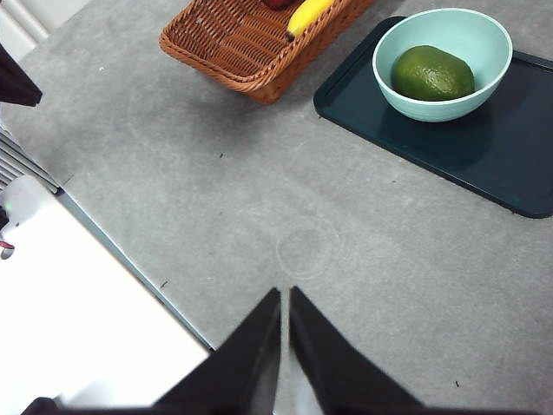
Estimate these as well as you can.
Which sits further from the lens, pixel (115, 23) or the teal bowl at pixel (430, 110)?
pixel (115, 23)
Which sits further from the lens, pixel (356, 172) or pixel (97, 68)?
pixel (97, 68)
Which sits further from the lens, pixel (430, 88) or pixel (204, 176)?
pixel (204, 176)
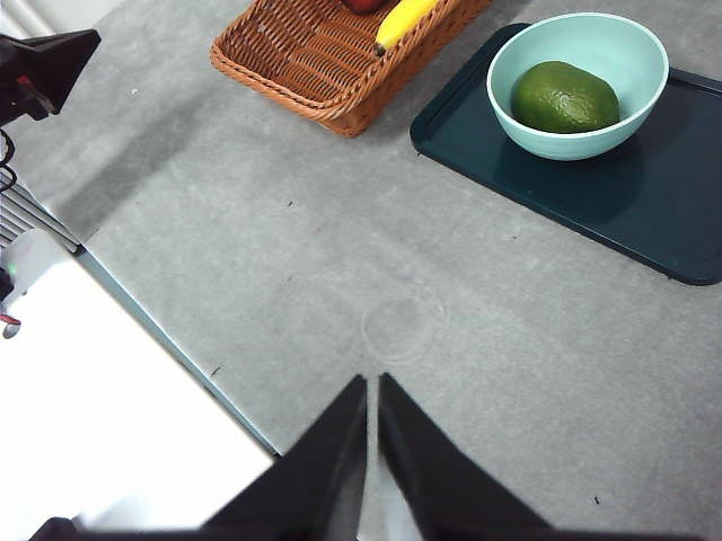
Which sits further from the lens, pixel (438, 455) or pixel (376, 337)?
pixel (376, 337)
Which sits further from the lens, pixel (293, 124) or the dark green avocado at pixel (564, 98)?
pixel (293, 124)
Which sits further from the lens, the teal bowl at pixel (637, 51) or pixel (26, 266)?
pixel (26, 266)
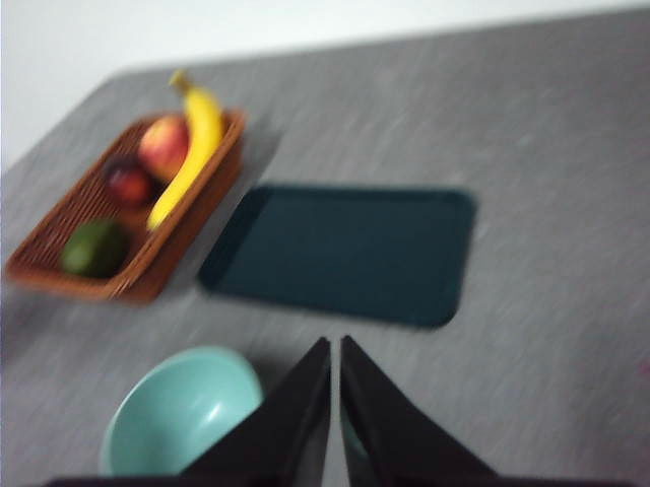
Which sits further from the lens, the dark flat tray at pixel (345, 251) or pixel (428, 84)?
pixel (428, 84)
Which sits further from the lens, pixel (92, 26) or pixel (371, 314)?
pixel (92, 26)
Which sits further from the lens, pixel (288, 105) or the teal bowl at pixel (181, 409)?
pixel (288, 105)
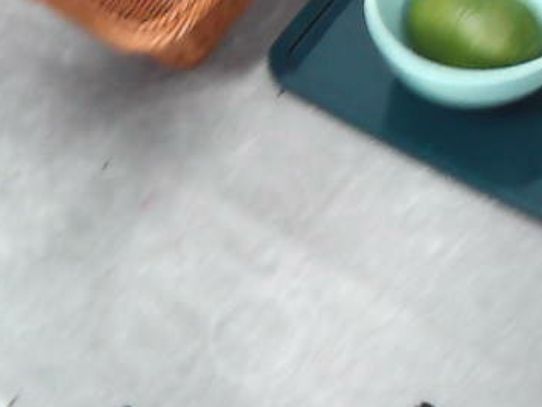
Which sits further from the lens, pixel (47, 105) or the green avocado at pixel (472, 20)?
pixel (47, 105)
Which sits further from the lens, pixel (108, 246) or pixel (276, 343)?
pixel (108, 246)
